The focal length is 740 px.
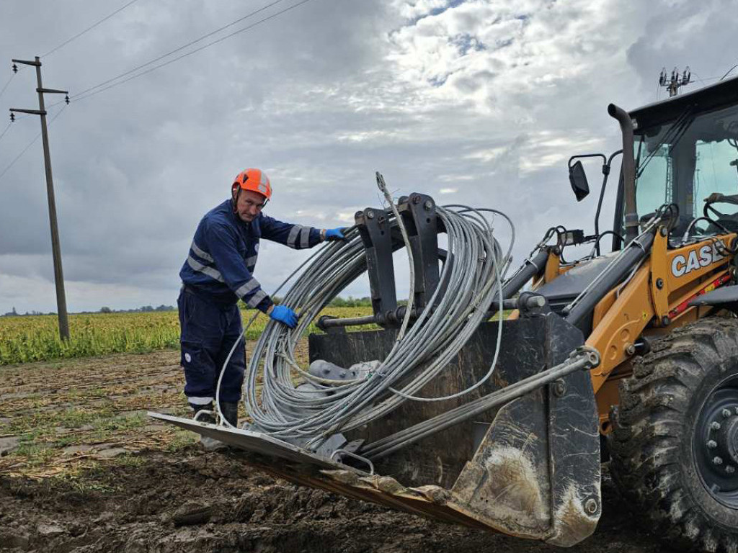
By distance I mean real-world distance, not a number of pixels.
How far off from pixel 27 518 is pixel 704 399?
169 inches

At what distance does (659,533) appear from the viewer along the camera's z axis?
350 cm

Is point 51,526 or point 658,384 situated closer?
point 658,384

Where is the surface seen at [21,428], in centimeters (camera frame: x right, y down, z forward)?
(-394, 173, 854)

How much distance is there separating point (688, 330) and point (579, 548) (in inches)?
49.4

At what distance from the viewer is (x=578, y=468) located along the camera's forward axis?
10.8 ft

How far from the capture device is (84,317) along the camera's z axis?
1834 inches

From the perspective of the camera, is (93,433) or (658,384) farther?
(93,433)

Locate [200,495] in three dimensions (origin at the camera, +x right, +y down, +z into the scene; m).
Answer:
(-1.21, 1.58, 5.36)

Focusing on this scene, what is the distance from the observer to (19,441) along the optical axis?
7.76 m

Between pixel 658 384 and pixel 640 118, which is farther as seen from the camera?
pixel 640 118

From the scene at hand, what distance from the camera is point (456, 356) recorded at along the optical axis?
3.93 m

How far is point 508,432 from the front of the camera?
3.23m

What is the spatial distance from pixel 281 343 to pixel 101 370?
459 inches

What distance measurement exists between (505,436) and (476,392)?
726 millimetres

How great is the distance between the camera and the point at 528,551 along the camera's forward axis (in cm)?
371

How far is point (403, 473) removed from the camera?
423 cm

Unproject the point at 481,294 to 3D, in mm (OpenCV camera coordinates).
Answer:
(571, 93, 3694)

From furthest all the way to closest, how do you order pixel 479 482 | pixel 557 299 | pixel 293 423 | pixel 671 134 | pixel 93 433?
pixel 93 433
pixel 671 134
pixel 557 299
pixel 293 423
pixel 479 482

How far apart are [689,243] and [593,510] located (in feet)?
6.65

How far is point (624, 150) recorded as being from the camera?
4.53 m

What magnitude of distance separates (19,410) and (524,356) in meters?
8.57

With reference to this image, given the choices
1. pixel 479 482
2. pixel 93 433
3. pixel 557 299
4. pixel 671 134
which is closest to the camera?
pixel 479 482
